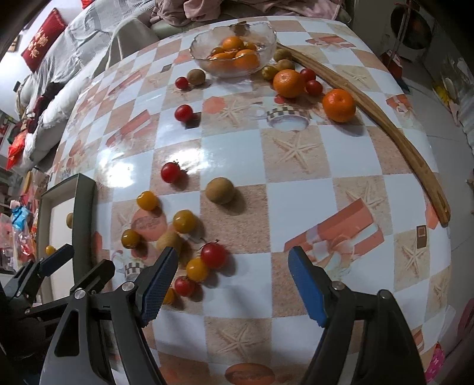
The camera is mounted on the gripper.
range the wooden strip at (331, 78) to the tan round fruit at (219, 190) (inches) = 8.2
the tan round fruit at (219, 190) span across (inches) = 1.0
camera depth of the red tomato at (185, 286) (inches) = 5.9
